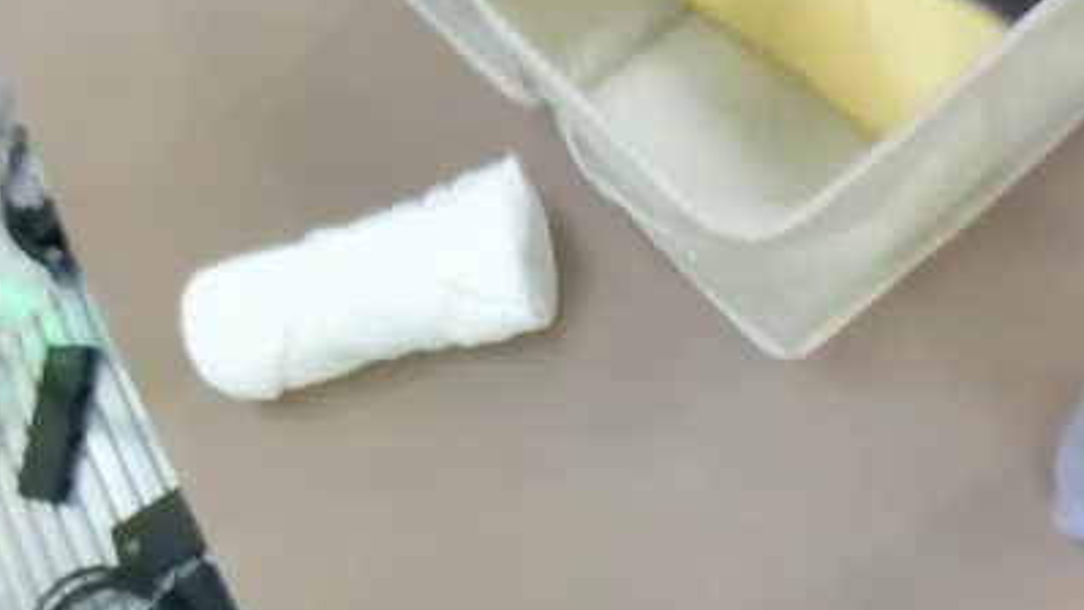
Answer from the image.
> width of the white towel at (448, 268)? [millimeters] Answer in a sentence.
The breadth of the white towel at (448, 268) is about 76 mm.
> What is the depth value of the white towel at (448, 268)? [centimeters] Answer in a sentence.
The white towel at (448, 268) sits 49.5 cm from the camera.
